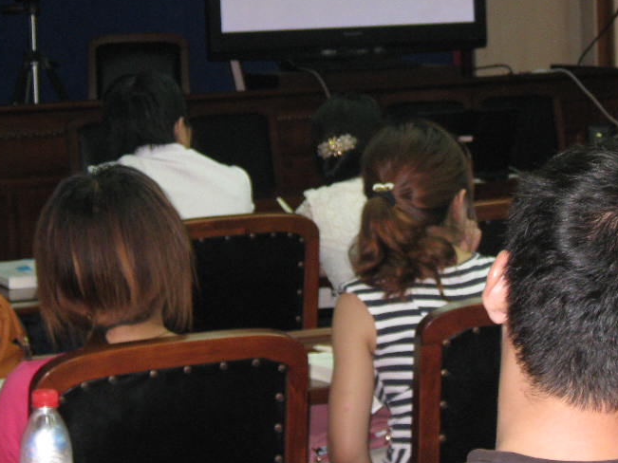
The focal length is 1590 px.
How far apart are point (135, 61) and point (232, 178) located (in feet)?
10.5

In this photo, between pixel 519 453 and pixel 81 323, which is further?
pixel 81 323

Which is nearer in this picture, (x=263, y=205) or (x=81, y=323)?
(x=81, y=323)

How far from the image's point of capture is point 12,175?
21.4 ft

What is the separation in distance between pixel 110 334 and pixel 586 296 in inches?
45.4

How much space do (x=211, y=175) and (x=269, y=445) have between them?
1.83 metres

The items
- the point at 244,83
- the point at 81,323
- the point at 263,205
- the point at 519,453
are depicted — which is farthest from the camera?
the point at 244,83

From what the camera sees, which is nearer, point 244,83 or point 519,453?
point 519,453

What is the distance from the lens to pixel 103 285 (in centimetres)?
225

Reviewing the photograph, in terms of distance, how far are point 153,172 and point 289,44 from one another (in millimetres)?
3584

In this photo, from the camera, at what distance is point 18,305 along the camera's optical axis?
11.6 feet

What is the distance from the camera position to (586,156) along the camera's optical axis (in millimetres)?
1266

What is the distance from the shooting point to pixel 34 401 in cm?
193

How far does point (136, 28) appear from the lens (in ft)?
28.6

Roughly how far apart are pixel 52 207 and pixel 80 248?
82mm

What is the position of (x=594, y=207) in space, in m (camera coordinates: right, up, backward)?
(0.23, 0.02, -1.25)

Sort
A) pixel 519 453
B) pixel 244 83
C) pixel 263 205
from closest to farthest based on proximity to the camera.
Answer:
pixel 519 453 → pixel 263 205 → pixel 244 83

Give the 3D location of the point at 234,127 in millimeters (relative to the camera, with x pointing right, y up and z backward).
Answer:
(-280, 393, -6061)

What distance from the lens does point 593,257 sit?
124cm

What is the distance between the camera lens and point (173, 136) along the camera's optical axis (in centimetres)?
416

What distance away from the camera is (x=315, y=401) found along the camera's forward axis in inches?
106

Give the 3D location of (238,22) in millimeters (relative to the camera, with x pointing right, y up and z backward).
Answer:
(-326, 977, -7473)

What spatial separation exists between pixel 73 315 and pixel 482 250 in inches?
52.8
